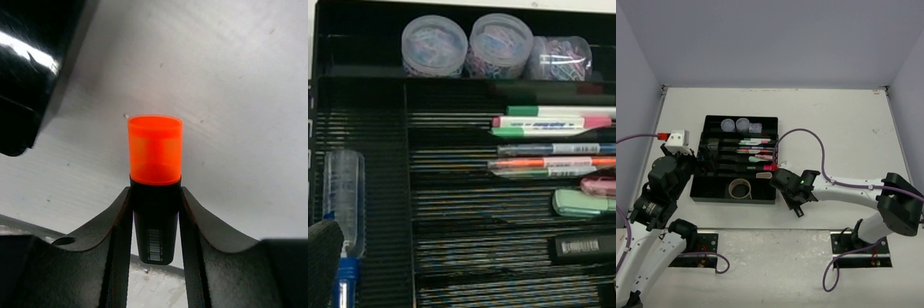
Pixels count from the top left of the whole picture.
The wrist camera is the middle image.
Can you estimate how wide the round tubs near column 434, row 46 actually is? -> approx. 60 mm
